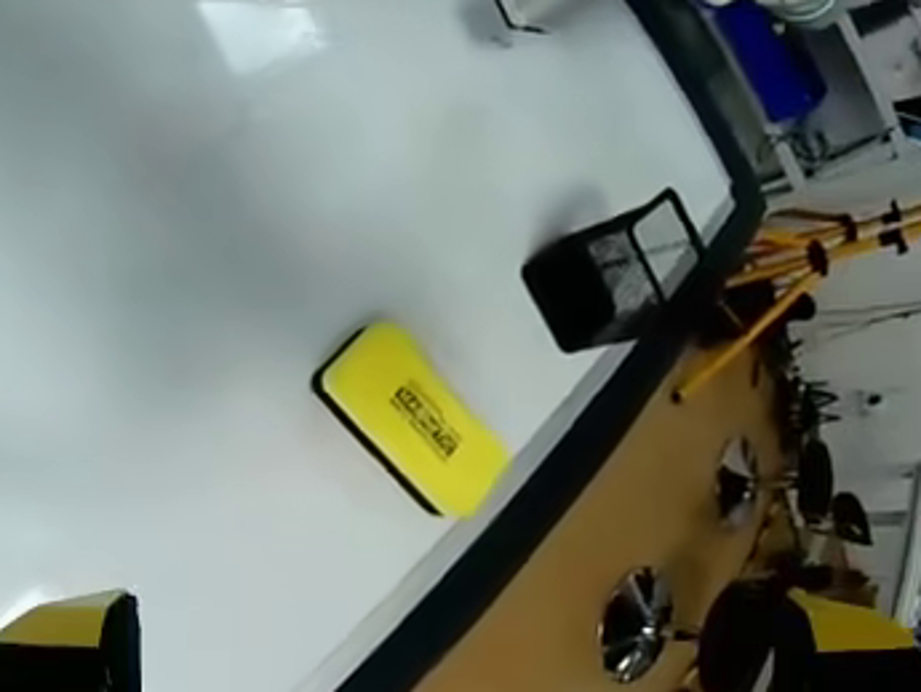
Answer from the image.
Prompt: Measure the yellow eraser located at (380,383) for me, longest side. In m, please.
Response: around 0.111 m

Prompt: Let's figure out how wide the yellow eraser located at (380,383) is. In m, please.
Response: around 0.053 m

